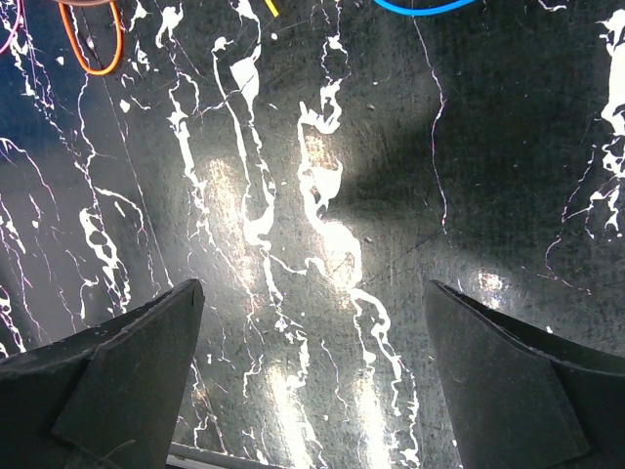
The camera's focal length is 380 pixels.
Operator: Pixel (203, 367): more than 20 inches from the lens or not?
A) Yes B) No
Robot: B
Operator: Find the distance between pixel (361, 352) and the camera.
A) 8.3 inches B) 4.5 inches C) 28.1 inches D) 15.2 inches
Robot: A
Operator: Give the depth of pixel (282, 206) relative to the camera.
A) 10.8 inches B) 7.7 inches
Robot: B
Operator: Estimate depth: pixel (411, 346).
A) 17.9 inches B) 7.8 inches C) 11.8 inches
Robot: B
